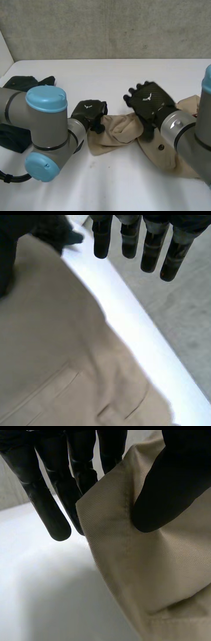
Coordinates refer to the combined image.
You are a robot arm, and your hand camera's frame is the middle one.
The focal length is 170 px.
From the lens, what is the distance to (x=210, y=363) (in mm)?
611

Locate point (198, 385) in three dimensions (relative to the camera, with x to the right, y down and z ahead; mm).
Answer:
(330, 231, 634)

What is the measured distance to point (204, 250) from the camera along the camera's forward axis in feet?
1.994

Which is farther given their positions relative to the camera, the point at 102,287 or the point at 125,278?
the point at 125,278

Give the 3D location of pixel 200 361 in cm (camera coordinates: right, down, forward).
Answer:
(33.4, 14.4, 62.9)

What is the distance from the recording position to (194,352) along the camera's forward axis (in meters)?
0.637

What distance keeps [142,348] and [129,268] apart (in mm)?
411

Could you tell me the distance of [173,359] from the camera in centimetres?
62.3

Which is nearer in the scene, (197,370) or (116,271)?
(197,370)

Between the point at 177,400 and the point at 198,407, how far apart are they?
4.96 inches

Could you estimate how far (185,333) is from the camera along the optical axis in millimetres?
652

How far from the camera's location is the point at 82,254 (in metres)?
0.632

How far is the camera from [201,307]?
0.620 metres

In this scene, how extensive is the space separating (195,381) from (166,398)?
0.273m

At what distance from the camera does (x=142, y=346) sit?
1.666ft

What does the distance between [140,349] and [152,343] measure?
0.335 ft

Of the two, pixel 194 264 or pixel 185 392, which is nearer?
pixel 185 392
